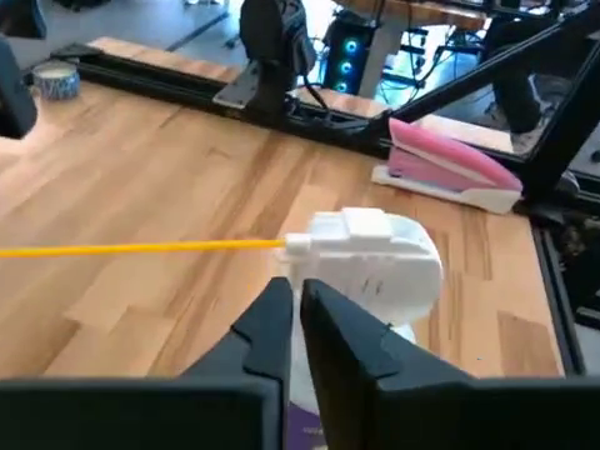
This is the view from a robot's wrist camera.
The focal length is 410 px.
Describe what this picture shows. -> A black two-fingered gripper is in front of a white plastic object with a thin yellow rod sticking out of it, above a wooden tabletop with a pink and white stapler near the back.
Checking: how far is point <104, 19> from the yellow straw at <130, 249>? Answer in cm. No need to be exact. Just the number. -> 357
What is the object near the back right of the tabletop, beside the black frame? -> a stapler
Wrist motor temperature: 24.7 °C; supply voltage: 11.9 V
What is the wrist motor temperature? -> 24.7 °C
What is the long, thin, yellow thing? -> It is a thin rod that looks like a straw or stick.
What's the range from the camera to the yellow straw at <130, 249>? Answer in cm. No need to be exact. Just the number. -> 38
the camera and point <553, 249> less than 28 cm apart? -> No.
